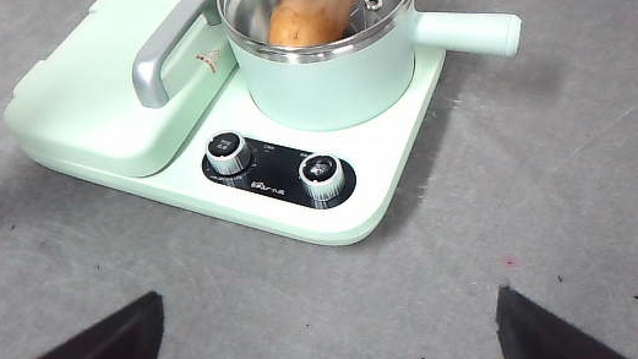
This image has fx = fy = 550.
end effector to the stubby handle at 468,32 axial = 0.33 m
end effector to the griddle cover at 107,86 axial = 0.38 m
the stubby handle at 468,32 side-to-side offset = 0.11 m to the right
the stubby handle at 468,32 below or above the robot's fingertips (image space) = above
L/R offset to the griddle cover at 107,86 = 0.20 m to the left
